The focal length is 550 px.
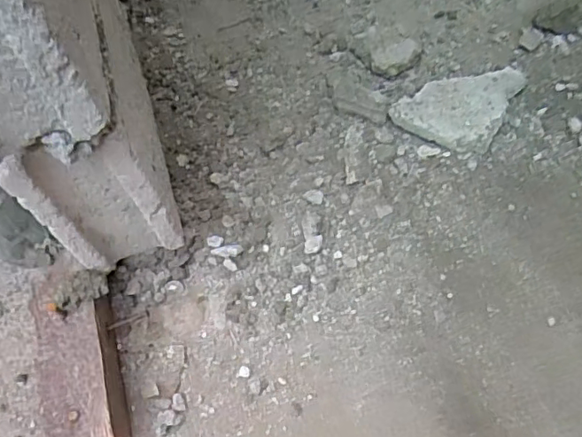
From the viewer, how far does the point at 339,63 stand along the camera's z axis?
72.5 centimetres

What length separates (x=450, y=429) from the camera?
48.4cm

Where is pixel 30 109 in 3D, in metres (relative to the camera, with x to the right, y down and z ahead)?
(-0.157, -0.065, 0.334)

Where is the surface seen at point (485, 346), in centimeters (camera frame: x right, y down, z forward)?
(18.5, 12.2, 51.8)

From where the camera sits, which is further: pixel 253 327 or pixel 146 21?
pixel 146 21

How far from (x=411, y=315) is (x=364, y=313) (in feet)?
0.151

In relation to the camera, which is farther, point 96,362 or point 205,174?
point 205,174

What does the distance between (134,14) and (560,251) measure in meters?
0.624

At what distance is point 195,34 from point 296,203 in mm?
321

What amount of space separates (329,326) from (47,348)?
0.265 metres

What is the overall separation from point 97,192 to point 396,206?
30.4 centimetres

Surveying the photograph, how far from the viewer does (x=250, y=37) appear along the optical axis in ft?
2.489

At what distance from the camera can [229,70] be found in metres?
0.715

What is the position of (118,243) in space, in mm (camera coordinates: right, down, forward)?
(-168, 24, 531)

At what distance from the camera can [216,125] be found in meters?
0.682

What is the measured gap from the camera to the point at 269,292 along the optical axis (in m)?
0.561

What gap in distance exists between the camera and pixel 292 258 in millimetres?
577

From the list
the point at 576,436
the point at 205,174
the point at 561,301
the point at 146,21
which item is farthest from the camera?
the point at 146,21

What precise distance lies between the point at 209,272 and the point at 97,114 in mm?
272

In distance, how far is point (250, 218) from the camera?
0.607 m

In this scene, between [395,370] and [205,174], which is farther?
[205,174]

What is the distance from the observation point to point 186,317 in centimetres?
55.6

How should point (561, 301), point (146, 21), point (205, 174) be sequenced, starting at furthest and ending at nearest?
point (146, 21) → point (205, 174) → point (561, 301)
